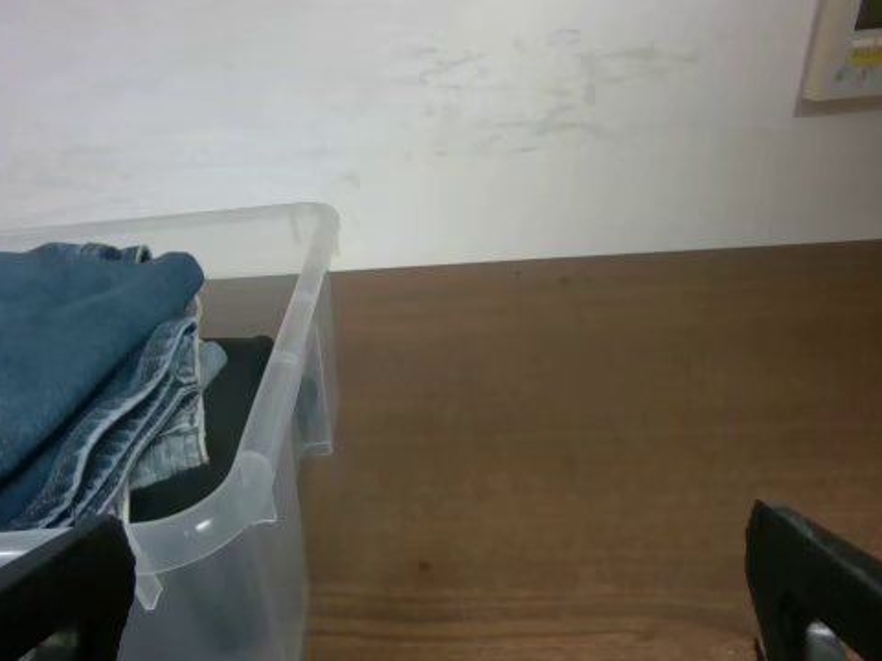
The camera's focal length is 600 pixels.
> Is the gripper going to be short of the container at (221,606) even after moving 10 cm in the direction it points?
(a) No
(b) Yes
a
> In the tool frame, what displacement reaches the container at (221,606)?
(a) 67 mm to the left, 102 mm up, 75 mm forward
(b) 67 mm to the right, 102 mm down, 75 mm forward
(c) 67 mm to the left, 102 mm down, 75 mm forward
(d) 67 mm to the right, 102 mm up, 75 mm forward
c
